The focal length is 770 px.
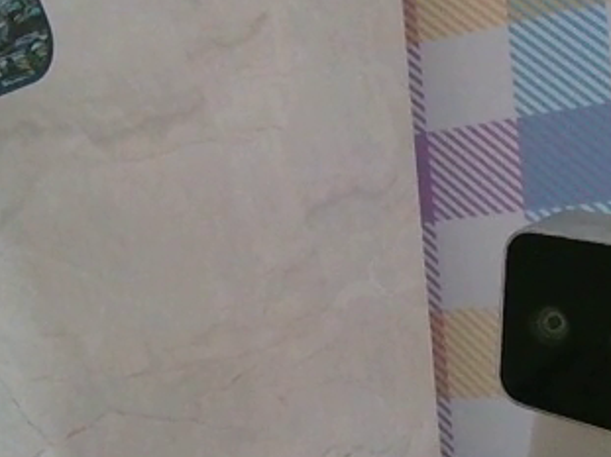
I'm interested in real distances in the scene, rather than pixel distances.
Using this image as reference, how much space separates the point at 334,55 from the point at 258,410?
270 millimetres

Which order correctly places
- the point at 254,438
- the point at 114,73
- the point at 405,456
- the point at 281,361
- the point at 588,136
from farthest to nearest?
the point at 588,136 > the point at 405,456 > the point at 281,361 > the point at 254,438 > the point at 114,73

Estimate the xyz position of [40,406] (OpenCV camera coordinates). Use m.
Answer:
(-0.103, 0.070, 0.300)

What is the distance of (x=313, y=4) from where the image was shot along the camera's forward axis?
21.57 inches

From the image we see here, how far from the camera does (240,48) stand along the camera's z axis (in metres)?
0.458

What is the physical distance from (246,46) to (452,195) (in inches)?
13.78

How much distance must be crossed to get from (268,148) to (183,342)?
14.3 cm

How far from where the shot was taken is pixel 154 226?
1.223ft

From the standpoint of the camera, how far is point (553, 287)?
0.157 metres

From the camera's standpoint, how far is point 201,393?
38.7 centimetres

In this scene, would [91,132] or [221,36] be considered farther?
[221,36]

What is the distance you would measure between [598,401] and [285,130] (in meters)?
0.361

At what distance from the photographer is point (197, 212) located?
0.404m

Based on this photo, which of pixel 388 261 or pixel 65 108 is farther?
pixel 388 261

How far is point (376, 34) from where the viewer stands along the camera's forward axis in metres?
0.642

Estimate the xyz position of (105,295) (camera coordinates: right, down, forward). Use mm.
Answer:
(-87, 30, 339)

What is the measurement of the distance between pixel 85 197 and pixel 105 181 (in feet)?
0.050

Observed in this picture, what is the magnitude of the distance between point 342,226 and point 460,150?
248mm

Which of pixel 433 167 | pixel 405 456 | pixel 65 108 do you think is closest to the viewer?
pixel 65 108

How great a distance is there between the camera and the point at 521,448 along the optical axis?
2.345ft

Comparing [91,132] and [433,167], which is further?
[433,167]

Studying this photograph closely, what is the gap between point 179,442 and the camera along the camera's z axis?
36.9cm

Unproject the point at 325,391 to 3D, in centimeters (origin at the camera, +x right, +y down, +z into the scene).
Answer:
(1.3, 10.8, 50.1)
